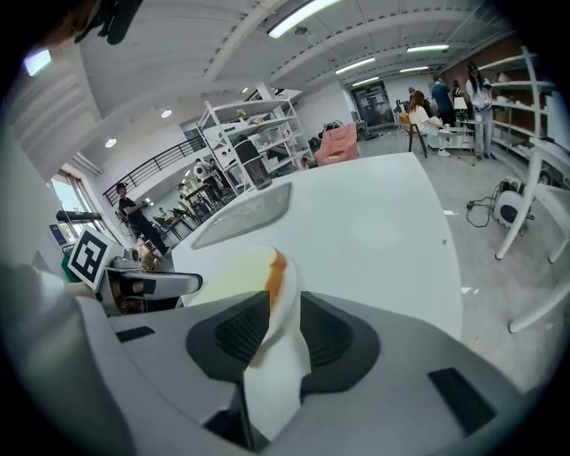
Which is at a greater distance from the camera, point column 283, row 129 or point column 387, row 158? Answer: That would be point column 283, row 129.
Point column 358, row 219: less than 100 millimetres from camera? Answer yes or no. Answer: no
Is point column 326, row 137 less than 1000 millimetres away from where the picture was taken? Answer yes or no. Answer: no
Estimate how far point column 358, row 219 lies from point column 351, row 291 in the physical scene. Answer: The distance is about 117 millimetres.
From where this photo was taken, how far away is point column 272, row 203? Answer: Approximately 384 millimetres.
